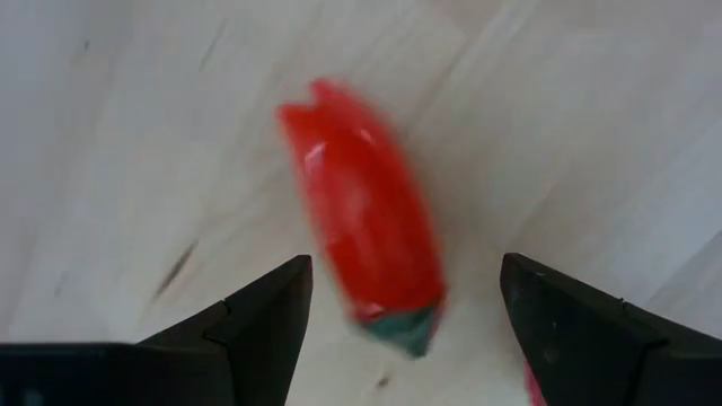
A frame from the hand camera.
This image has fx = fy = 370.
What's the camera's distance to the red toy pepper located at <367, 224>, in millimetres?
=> 91 millimetres.
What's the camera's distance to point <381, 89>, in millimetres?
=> 108 millimetres.
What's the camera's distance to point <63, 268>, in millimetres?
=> 138 millimetres.
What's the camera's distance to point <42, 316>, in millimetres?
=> 137 millimetres.
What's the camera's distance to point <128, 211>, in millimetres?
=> 131 millimetres.
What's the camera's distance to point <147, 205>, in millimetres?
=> 130 millimetres.
